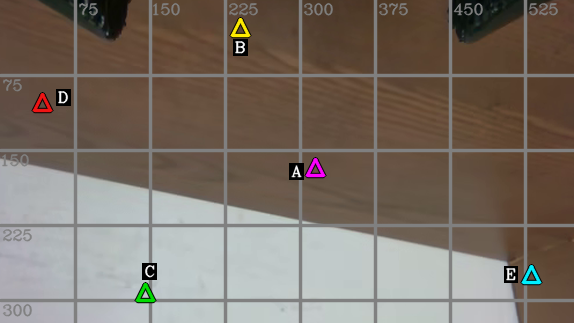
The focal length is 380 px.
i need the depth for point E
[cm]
61.7 cm
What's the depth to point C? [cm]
52.9 cm
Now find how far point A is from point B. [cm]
22.3 cm
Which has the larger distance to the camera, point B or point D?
point D
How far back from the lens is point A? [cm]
47.8 cm
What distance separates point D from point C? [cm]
28.4 cm
